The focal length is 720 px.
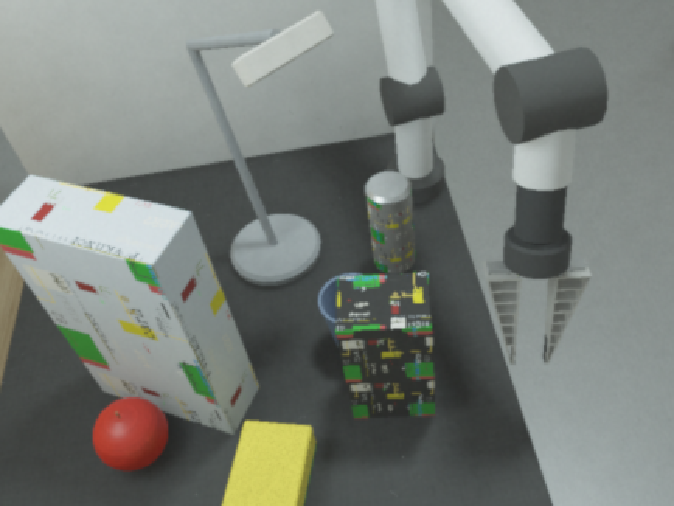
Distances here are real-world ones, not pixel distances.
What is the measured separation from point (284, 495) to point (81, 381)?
312 mm

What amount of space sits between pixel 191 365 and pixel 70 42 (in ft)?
1.610

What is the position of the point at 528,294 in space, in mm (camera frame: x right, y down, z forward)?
(527, 113, 1948)

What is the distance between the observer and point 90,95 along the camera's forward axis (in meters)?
0.989

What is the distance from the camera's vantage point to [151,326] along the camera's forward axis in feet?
2.154

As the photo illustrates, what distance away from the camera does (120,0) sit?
894 millimetres

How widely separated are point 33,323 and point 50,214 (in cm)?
35.2

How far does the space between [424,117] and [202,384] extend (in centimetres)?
42.3

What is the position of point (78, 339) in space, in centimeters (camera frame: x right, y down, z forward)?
(-26.6, 8.9, 74.9)

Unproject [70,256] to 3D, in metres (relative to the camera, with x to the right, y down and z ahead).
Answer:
(-0.225, 0.003, 0.614)

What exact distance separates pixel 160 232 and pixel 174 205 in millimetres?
455

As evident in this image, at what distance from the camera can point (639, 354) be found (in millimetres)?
1783

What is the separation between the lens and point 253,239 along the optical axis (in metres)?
0.950

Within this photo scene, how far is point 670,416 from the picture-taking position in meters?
1.665

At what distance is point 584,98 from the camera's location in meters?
0.523

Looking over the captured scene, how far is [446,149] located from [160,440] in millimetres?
1801

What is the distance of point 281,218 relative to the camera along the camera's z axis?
97.1 centimetres

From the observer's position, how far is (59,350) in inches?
35.10
